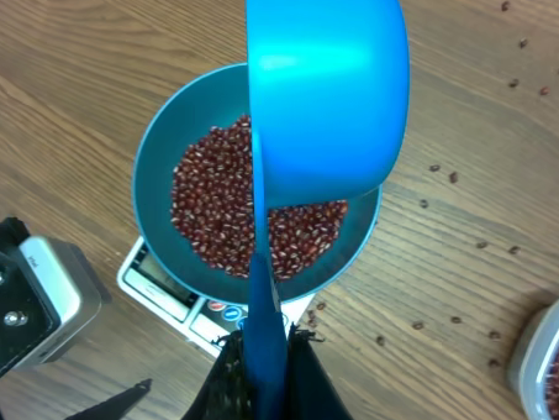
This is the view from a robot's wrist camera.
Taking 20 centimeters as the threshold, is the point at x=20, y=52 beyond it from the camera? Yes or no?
yes
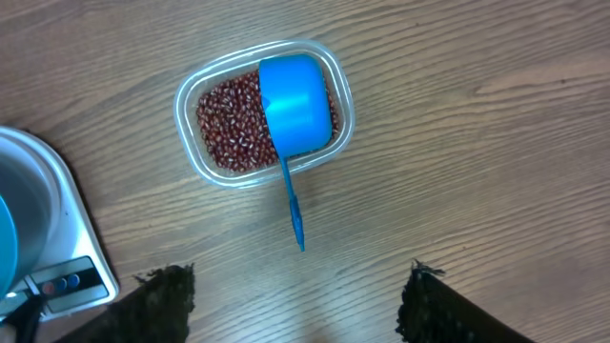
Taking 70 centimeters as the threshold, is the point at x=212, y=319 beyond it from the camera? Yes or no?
no
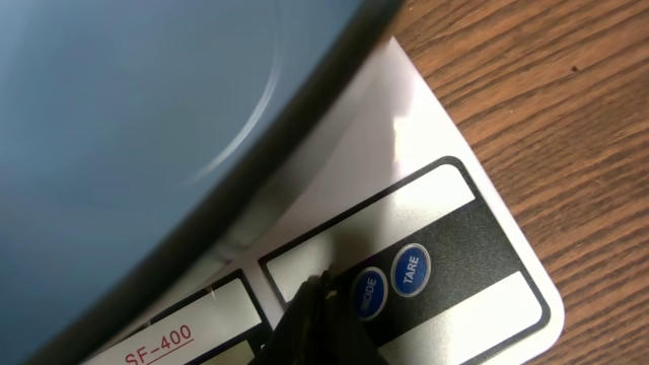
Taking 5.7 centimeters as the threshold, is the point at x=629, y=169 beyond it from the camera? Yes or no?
yes
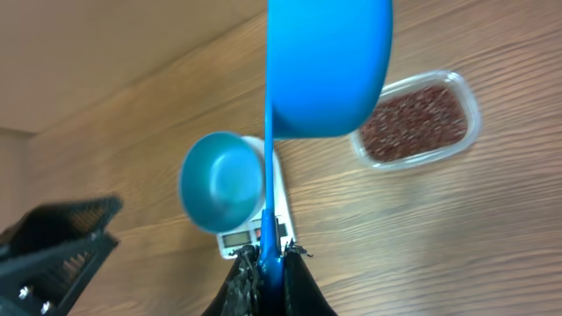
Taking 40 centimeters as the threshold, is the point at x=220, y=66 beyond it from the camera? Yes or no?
yes
